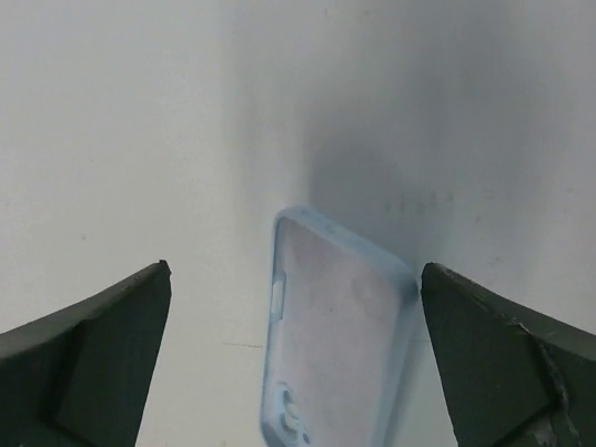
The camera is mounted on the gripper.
does the camera sit more than 10 centimeters from point (415, 104)
Return JSON.
Answer: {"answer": true}
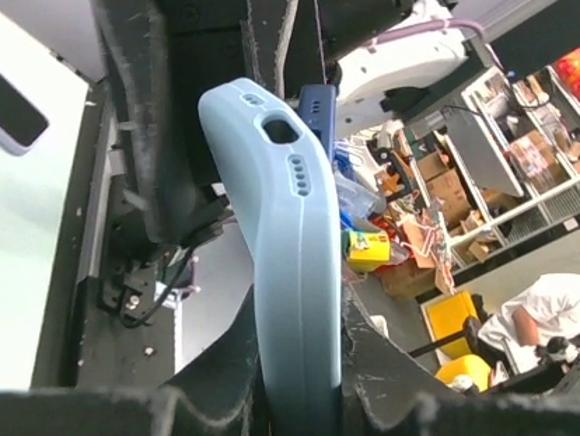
does the camera sit more than 46 centimeters from point (209, 320)
Return JSON.
Answer: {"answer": true}
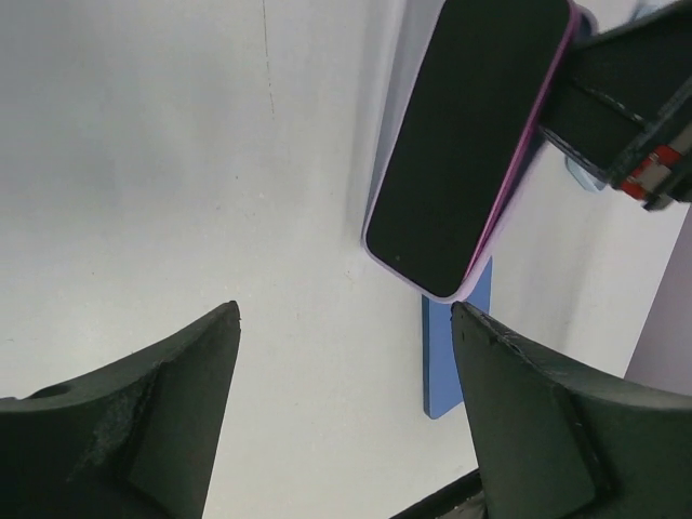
does the camera sit more than 40 centimeters from point (673, 340)
Return JSON.
Answer: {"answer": true}
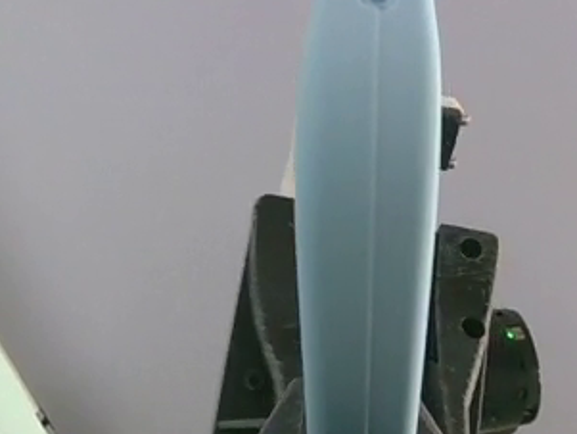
does the camera sit more than 40 centimeters from point (252, 329)
Return JSON.
Answer: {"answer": false}
